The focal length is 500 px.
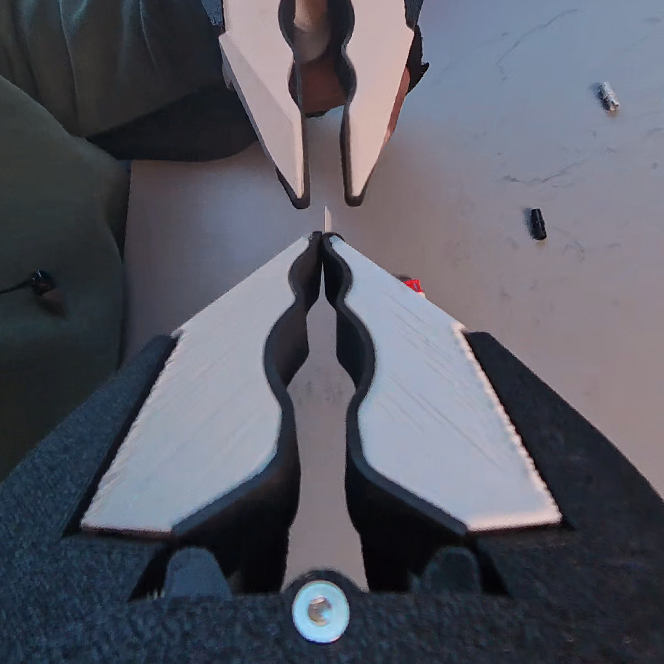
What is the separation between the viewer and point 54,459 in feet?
0.24

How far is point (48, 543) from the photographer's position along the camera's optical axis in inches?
2.51

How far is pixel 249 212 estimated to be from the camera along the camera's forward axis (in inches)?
12.81

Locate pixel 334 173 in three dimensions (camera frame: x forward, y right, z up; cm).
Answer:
(30.9, 0.2, 10.2)

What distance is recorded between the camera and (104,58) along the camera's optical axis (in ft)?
1.06

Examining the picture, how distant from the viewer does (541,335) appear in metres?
0.24

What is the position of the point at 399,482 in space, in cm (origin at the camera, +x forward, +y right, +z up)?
(7.1, 0.9, -2.0)

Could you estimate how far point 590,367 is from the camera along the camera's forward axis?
232mm

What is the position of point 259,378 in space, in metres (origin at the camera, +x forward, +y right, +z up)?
(0.087, -0.012, -0.007)

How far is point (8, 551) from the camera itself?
0.06 metres

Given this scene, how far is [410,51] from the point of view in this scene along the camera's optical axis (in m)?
0.18

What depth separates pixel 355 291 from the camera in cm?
10.8
